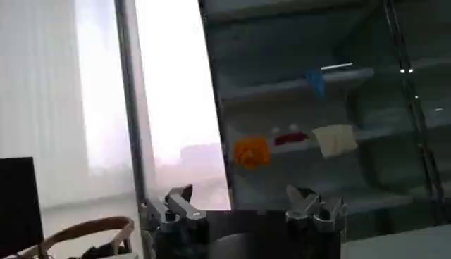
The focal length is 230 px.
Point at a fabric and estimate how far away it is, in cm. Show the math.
Position in the image: (335, 139)
Endpoints: (319, 144), (353, 134)
Span in the image = √((353 - 319)² + (144 - 134)²) = 35 px
Actual span ≈ 19.0 cm
Depth = focal length · actual span / span in the image = 230 · 19.0 / 35 = 124.9 cm
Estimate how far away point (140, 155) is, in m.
1.805
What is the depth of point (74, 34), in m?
1.938
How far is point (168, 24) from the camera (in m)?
1.873
